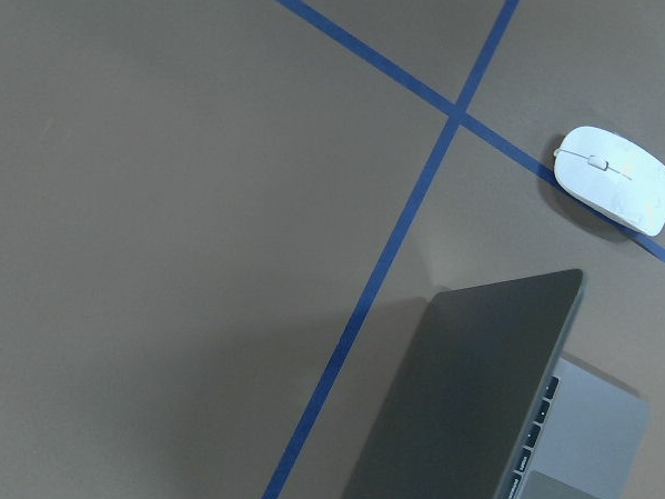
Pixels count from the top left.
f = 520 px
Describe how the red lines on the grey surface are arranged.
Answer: The lines are blue, not red, and they cross near the top of the picture.
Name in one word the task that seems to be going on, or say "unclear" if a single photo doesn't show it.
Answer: Unclear
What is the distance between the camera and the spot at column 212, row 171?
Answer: ~12.7 inches
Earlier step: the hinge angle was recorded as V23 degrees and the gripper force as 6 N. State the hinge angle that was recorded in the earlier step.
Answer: V23 degrees
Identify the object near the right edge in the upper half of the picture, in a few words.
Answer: A white computer mouse
